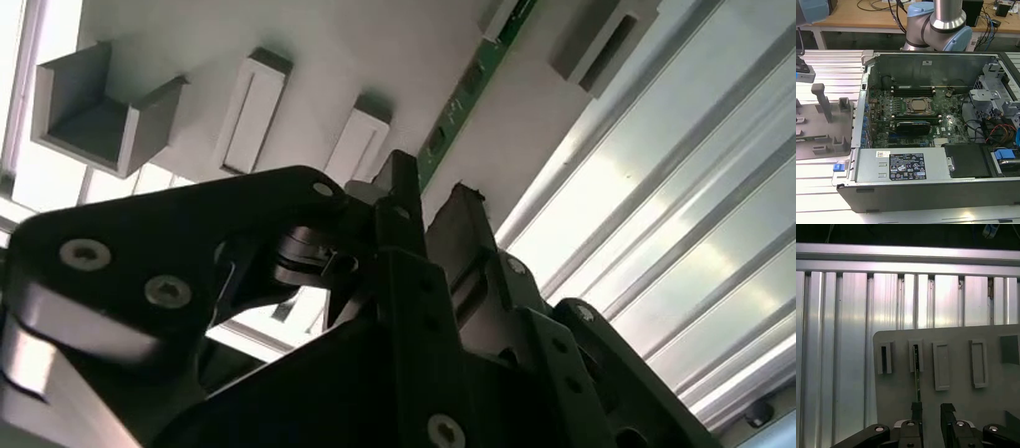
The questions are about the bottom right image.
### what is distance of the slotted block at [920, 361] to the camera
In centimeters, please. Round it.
21 centimeters.

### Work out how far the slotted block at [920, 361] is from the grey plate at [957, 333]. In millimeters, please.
61 millimeters.

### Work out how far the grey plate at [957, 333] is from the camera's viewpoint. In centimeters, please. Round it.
23 centimeters.

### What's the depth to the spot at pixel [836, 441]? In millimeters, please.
235 millimeters.

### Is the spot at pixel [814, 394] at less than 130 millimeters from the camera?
Nope.

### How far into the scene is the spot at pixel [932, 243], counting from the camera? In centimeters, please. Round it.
106 centimeters.

